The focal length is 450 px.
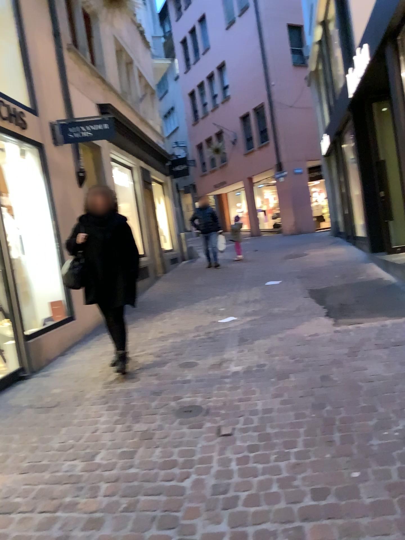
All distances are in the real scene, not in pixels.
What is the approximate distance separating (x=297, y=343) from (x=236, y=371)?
72 cm

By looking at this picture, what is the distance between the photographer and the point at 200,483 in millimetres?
2199

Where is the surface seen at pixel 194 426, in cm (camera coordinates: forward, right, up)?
(280, -5, -102)

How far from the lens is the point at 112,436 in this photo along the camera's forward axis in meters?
2.78

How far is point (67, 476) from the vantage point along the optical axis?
7.88 ft

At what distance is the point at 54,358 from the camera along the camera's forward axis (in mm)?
4754

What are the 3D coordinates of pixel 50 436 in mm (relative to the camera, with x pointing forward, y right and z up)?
(2875, -973, -1113)

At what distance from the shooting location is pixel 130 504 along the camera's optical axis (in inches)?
83.6

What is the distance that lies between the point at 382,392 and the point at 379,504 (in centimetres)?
104

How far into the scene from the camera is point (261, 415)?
9.18 feet

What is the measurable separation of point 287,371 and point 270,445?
42.1 inches

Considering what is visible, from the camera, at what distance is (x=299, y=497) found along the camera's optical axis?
6.44 ft

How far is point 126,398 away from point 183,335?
163 centimetres

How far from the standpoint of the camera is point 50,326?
4.85 metres

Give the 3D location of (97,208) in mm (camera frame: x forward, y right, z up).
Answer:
(4090, -959, 507)

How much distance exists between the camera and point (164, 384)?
3.58m

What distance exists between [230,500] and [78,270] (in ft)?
8.59
